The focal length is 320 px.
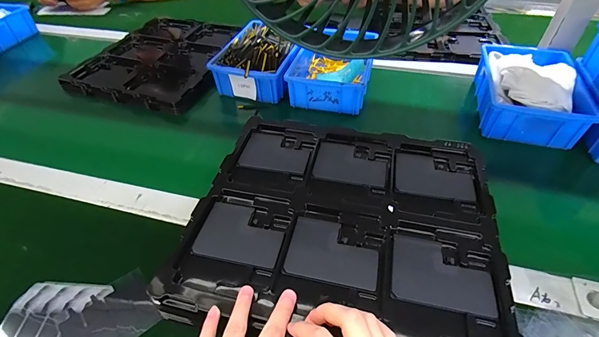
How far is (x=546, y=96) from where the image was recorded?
0.472 meters

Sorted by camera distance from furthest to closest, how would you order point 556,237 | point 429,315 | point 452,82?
point 452,82 → point 556,237 → point 429,315

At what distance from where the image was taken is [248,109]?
1.915 feet

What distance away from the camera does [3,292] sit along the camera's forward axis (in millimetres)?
353

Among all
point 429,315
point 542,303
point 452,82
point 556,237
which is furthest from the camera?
point 452,82

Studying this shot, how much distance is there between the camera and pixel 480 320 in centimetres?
27.7

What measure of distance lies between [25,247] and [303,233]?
1.111 feet

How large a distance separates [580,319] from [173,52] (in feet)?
2.599

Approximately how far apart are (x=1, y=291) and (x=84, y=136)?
0.651 m

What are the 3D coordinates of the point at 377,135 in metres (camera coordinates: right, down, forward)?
(0.109, -0.046, 0.449)

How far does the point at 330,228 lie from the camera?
0.348 metres

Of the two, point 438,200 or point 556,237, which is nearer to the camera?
point 438,200

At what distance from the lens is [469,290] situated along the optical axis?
0.975ft

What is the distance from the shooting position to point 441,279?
1.004 feet

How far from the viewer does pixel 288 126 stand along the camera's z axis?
0.474m

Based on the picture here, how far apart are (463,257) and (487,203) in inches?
3.07

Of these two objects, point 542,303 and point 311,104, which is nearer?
point 542,303

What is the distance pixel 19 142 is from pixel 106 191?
0.612 m

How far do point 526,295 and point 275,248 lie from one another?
26.1 centimetres

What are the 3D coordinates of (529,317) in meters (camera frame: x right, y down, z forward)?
(0.224, 0.145, 0.314)

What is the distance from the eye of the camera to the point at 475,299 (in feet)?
0.950

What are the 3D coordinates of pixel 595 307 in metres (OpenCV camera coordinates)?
(0.291, 0.137, 0.317)
